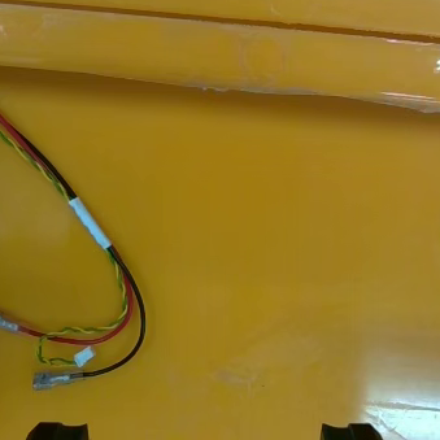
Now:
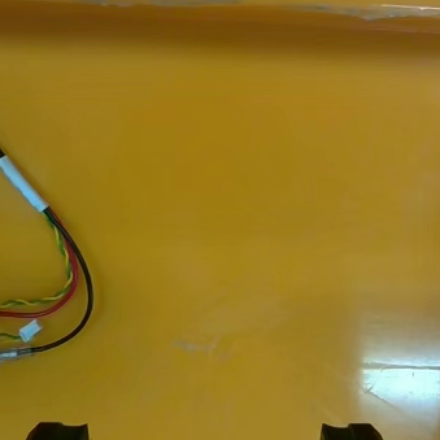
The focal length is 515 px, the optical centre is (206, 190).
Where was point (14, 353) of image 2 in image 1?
[67, 377]
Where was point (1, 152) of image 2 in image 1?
[74, 194]
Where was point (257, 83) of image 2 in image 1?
[308, 145]
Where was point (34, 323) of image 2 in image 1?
[88, 350]
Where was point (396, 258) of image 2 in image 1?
[424, 307]
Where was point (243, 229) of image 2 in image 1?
[286, 273]
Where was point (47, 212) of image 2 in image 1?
[110, 249]
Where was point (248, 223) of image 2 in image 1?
[291, 269]
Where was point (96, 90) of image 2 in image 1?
[164, 143]
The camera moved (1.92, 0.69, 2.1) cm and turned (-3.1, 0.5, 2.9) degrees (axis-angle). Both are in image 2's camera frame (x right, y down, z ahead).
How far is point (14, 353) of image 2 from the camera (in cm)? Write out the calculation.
Same point in image 1: (67, 377)
Lens distortion: small
With the camera's turn undone = (67, 377) rotated by (3.1, -0.5, -2.9) degrees = (74, 353)
Disparity in x = 74 − 14 = 60 px
Pixels from centre = 74 − 206 = -132 px
Depth = (focal length × move right − pixels from centre × move ahead) / disparity = (515 × 1.92 − (-132) × 2.1) / 60 = (988.8 − (-277.2)) / 60 = 1266 / 60 = 21.1 cm
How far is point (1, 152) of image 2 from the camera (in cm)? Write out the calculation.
Same point in image 1: (74, 194)
Lens distortion: small
With the camera's turn undone = (74, 194) rotated by (3.1, -0.5, -2.9) degrees = (69, 173)
Disparity in x = 69 − 1 = 68 px
Pixels from centre = 69 − 206 = -137 px
Depth = (focal length × move right − pixels from centre × move ahead) / disparity = (515 × 1.92 − (-137) × 2.1) / 68 = (988.8 − (-287.7)) / 68 = 1276.5 / 68 = 18.8 cm
